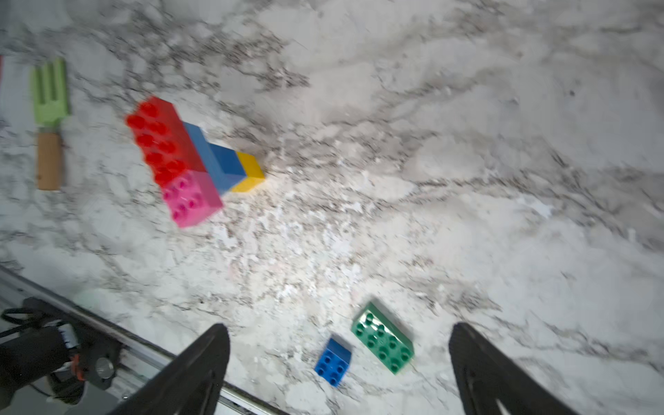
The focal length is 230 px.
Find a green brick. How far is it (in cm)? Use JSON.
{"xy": [374, 329], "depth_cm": 24.7}
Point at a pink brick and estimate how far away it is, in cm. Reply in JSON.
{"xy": [190, 195], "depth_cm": 17.7}
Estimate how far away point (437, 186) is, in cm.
24.6
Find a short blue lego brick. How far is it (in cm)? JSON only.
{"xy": [333, 363], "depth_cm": 25.9}
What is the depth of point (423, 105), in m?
0.25
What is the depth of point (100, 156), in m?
0.35
